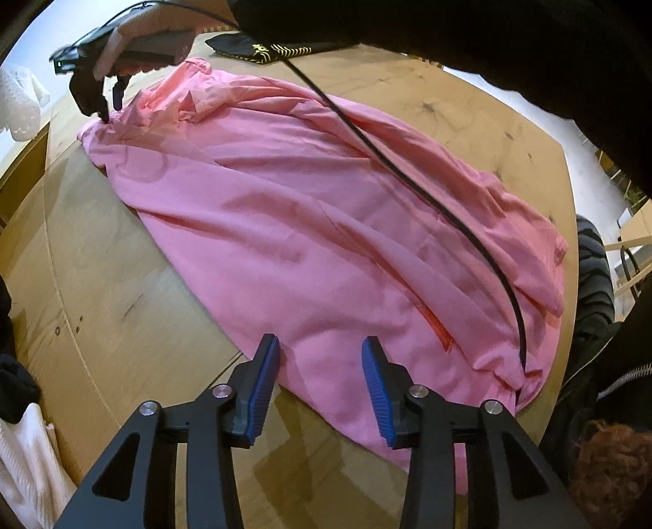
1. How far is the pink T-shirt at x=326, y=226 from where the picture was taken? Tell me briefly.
15.9 centimeters.
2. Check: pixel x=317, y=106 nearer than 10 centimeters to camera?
No
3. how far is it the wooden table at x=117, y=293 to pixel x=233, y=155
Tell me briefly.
I get 14.0 centimeters.
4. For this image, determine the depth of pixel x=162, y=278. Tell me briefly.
I'd say 14.2 centimeters.
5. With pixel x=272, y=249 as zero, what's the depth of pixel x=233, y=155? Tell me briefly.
Pixel x=233, y=155 is 3.7 centimeters farther back.
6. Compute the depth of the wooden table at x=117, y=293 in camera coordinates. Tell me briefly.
Approximately 13.3 centimeters.
